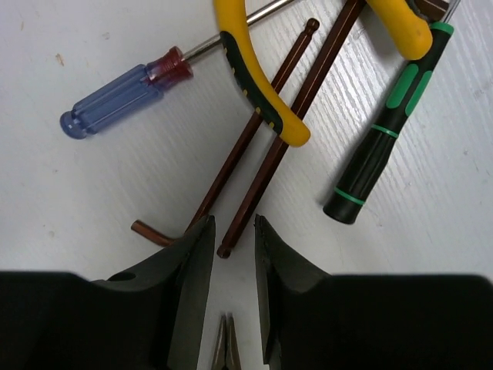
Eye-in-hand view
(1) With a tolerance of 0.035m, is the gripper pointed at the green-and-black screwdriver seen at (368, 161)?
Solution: No.
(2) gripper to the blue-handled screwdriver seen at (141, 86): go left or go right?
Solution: Left.
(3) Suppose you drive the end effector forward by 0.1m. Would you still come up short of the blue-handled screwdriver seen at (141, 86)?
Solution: No.
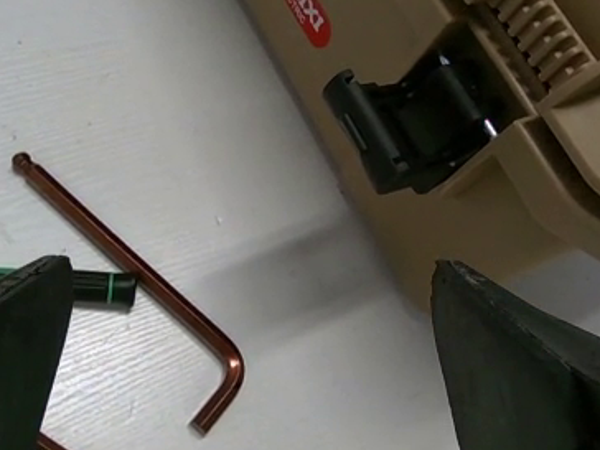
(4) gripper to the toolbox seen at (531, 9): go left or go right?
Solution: Right.
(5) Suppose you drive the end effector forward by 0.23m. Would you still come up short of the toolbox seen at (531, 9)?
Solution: No.
